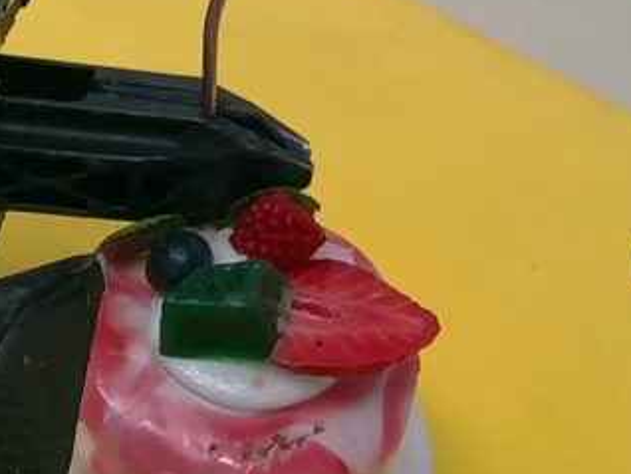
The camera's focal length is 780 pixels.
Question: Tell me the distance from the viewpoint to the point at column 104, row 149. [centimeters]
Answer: 15.6

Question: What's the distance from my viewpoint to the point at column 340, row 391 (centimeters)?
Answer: 16.0

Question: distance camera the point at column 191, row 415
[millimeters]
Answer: 152

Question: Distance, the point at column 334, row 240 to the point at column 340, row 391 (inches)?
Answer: 1.3

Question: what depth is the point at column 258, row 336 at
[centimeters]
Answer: 14.9

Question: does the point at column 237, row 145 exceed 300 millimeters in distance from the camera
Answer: No

